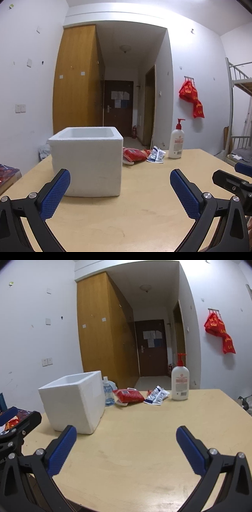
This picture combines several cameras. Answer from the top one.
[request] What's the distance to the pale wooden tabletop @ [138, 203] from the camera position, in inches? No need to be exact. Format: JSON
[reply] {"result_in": 10}
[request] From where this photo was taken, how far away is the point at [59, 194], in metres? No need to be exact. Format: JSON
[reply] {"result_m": 0.07}
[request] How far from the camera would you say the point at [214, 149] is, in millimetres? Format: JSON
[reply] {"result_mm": 1888}
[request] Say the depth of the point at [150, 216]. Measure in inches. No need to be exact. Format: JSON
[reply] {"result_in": 8}
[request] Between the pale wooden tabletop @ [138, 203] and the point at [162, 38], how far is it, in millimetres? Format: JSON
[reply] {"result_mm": 2586}
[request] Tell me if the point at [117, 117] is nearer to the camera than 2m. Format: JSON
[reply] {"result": false}
